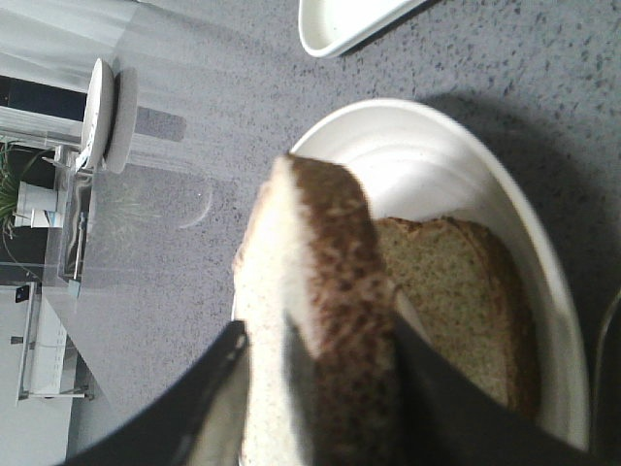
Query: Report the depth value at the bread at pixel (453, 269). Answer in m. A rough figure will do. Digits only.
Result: 0.14
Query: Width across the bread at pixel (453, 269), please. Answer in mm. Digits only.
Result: 32
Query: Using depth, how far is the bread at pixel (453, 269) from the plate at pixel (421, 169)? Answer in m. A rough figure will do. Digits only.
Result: 0.05
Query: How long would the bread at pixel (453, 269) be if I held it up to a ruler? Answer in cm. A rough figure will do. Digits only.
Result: 6
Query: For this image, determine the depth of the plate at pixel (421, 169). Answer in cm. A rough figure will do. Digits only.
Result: 18
